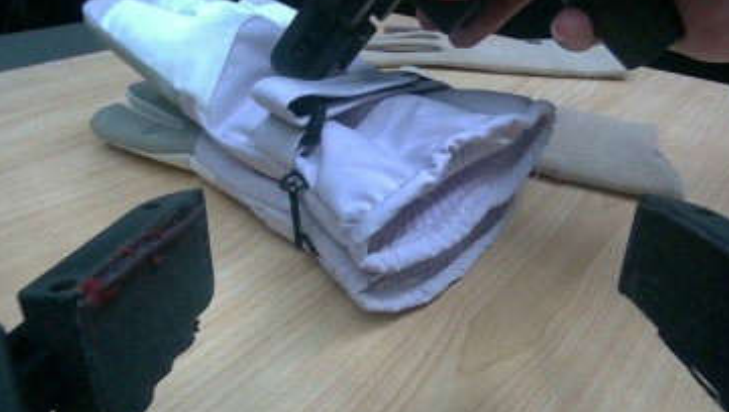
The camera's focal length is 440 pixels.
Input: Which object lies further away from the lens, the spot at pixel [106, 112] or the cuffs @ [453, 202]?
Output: spot at pixel [106, 112]
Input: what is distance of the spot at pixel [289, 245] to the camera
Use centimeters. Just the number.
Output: 20.0
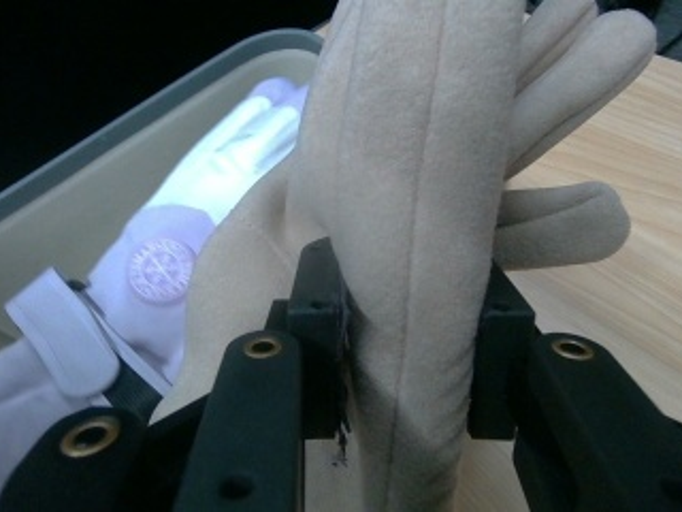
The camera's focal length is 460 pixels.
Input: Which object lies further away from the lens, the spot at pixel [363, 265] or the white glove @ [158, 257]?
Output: white glove @ [158, 257]
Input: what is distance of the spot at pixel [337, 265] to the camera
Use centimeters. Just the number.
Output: 8.8
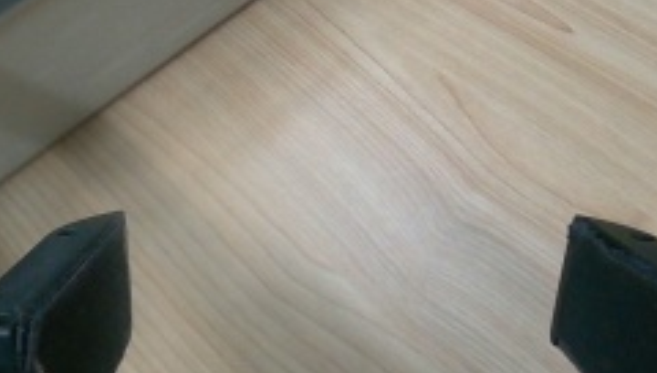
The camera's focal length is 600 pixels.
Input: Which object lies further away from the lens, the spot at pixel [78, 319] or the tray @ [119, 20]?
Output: tray @ [119, 20]
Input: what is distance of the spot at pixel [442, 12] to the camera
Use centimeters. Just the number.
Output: 28.2
